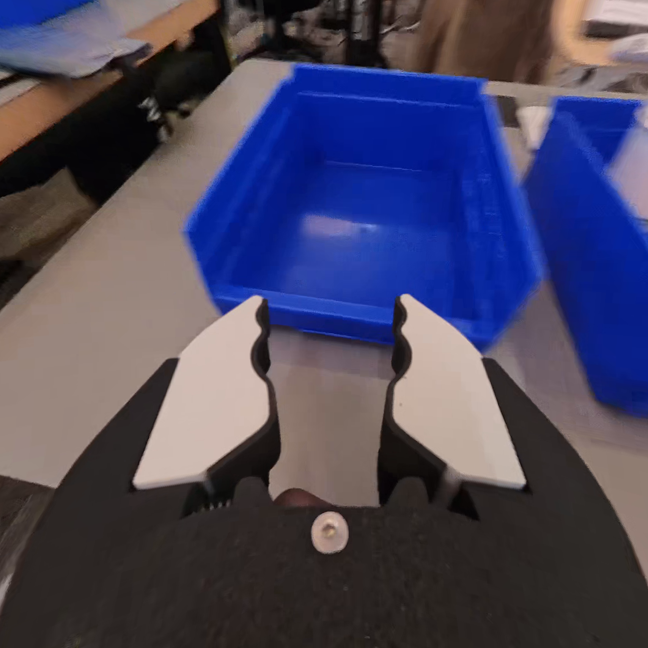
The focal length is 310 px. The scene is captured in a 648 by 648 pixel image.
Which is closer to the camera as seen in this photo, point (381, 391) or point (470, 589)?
point (470, 589)

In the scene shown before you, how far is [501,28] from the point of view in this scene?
4.159 ft

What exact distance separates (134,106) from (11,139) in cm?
22.4

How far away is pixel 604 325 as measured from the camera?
8.54 inches

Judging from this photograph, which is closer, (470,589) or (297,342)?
(470,589)

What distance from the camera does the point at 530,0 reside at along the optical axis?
46.64 inches

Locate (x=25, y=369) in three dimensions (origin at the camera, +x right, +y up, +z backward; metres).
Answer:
(-0.236, -0.036, -0.253)

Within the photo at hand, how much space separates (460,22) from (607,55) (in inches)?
56.83

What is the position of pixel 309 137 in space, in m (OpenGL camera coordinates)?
(-0.017, 0.239, -0.390)

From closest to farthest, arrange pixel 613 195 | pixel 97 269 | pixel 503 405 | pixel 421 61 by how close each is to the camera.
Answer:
pixel 503 405, pixel 613 195, pixel 97 269, pixel 421 61

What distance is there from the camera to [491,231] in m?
0.23

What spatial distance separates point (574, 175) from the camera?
253 mm

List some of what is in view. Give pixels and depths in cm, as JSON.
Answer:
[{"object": "empty blue bin", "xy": [365, 212], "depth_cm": 35.3}]

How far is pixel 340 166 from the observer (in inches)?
15.99

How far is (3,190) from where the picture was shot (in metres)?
0.33

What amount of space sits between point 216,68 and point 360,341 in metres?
1.42

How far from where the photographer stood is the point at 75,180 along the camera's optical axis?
0.47 m

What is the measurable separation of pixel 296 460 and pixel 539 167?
1.228ft
